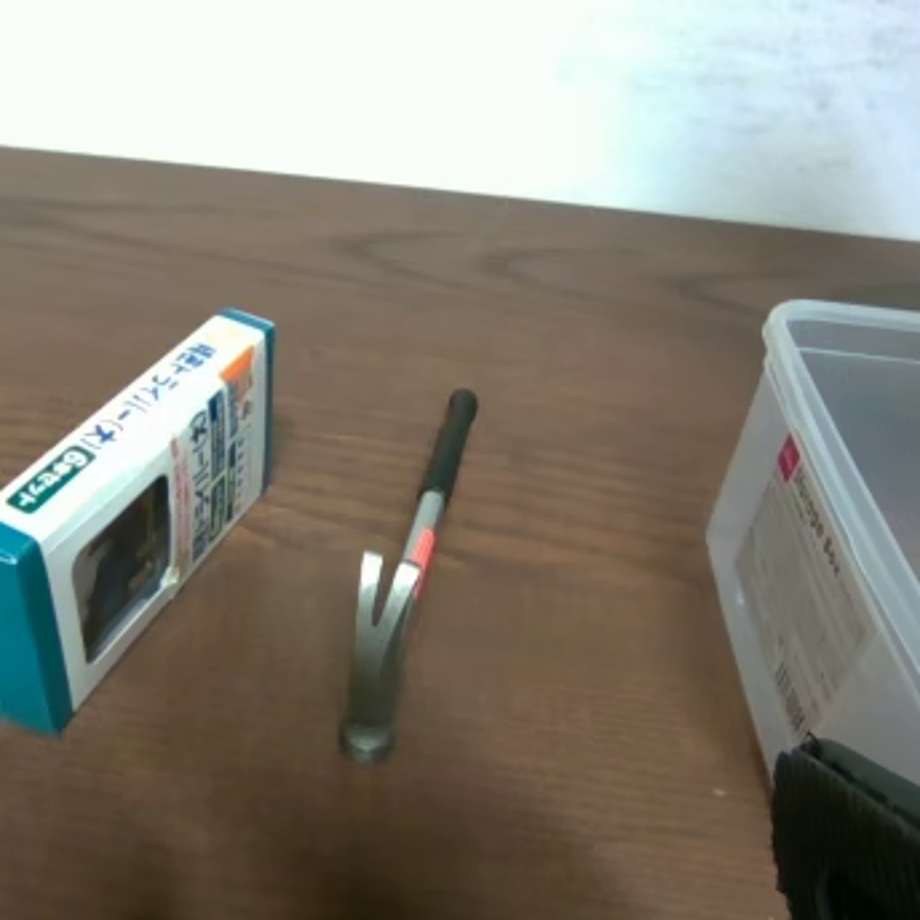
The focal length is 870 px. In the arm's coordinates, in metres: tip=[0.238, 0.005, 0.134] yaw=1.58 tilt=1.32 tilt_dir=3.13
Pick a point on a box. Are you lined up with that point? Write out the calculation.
Box: at (36, 592)
Where the gripper would land, going straight down: below the image
Offset right in the image: about -0.071 m
Offset up in the image: about 0.102 m
Image right, in the arm's axes = (cos(yaw), sin(yaw)) = (cos(1.58), sin(1.58)) = (-0.009, 1.000)
Image up, in the arm's axes = (-sin(yaw), cos(yaw)) = (-1.000, -0.009)
Move = offset right * image right + offset up * image up = -0.071 * (-0.009, 1.000) + 0.102 * (-1.000, -0.009) = (-0.101, -0.072) m
Goal = tip + move = (0.238, 0.005) + (-0.101, -0.072) = (0.137, -0.067) m
Length of the move = sqrt((-0.101)^2 + (-0.072)^2) = 0.124 m
Lined up (within 0.02 m)? 0.124 >= 0.02, so no
